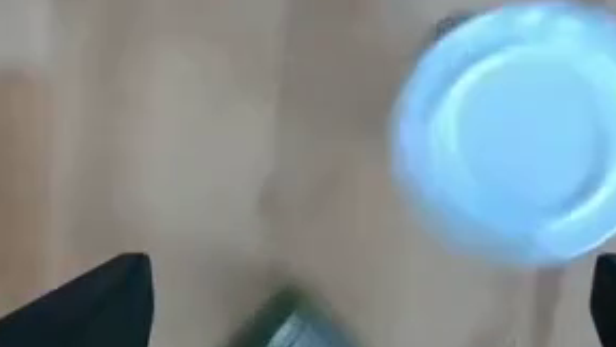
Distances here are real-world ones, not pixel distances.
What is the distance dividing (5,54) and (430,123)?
194 mm

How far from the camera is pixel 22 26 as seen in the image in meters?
0.25

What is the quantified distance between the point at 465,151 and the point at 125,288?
6.0 cm

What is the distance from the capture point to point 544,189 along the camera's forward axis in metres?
0.12

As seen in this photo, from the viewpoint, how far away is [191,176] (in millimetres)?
246

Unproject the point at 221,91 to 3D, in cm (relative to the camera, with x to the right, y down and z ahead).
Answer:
(-3.0, -2.8, 24.0)

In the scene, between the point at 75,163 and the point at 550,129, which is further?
the point at 75,163

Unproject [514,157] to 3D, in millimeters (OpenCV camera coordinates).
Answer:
(35, -3, 118)

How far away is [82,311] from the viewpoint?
3.30 inches

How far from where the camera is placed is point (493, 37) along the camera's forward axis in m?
0.12

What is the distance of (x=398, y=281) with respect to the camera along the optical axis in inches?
9.20

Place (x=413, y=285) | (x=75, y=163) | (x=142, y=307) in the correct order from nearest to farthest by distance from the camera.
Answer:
1. (x=142, y=307)
2. (x=413, y=285)
3. (x=75, y=163)

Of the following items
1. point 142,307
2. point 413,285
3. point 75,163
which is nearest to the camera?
point 142,307

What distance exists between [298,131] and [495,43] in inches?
4.87

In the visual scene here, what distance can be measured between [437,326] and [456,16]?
0.10 metres

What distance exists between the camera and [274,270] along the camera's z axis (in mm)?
243

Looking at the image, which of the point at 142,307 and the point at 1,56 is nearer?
the point at 142,307

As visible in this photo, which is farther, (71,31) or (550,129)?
(71,31)

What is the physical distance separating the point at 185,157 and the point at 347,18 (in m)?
0.07

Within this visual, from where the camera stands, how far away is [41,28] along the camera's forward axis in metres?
0.25

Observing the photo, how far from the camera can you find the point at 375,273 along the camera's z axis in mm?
235

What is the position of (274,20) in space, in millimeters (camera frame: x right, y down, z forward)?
(-11, -51, 232)
